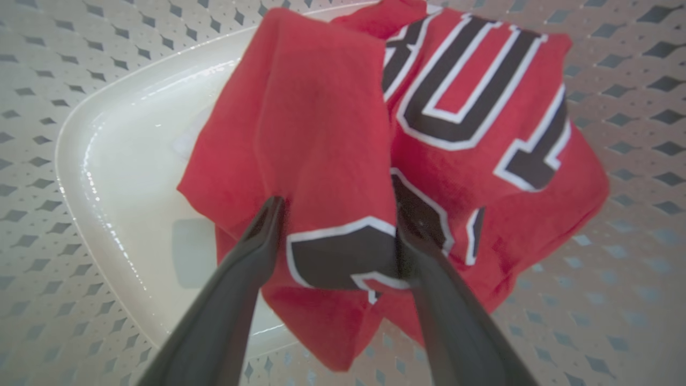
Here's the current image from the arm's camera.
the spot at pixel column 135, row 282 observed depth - 159 millimeters
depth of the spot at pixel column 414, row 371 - 131 millimeters
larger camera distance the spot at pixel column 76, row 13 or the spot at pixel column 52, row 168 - The spot at pixel column 52, row 168
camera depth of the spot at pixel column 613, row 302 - 109 millimeters
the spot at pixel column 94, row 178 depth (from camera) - 150 millimeters
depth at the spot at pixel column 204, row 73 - 147 millimeters
